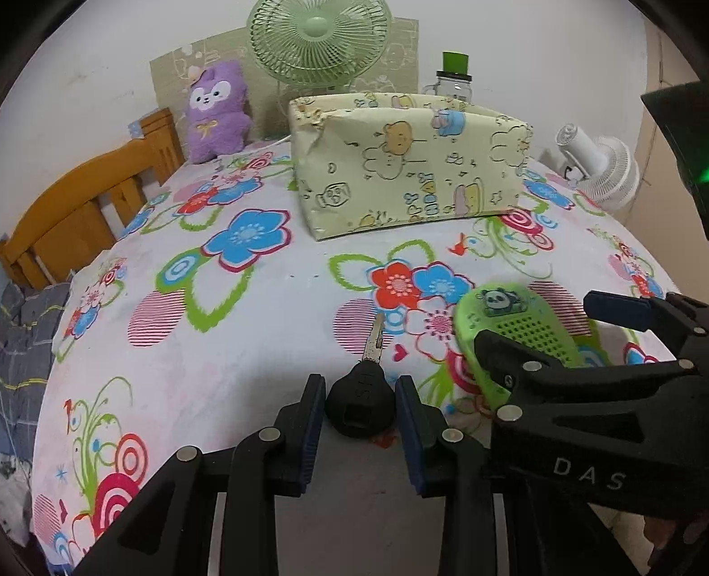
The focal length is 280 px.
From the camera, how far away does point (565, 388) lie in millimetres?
61

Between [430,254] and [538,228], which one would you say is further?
[538,228]

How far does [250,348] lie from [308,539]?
0.105 m

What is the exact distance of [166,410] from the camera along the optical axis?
117 millimetres

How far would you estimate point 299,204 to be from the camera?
0.867 feet

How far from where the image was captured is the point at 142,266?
0.707 feet

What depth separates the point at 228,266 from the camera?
0.655 ft

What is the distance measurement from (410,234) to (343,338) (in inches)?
4.28

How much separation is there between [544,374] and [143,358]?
215 millimetres

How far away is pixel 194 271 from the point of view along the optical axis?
0.199 meters

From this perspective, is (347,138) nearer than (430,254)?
Yes

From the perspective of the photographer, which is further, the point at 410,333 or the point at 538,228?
the point at 538,228

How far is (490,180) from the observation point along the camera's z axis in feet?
0.666

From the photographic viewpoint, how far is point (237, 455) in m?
0.061

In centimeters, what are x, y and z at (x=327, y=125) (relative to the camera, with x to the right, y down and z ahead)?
(-1.7, -9.9, 14.8)

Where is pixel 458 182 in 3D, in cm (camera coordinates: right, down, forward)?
(8.2, -8.6, 19.9)

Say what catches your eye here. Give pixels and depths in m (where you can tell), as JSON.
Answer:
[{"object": "white fan", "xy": [597, 171]}, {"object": "green lid", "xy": [453, 77]}, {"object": "purple plush toy", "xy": [216, 109], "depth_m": 0.393}, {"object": "green desk fan", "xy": [318, 32]}, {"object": "yellow cartoon-print fabric box", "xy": [413, 162], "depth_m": 0.180}, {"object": "flowered tablecloth", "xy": [264, 320], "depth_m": 0.160}]

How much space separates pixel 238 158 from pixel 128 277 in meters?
0.309
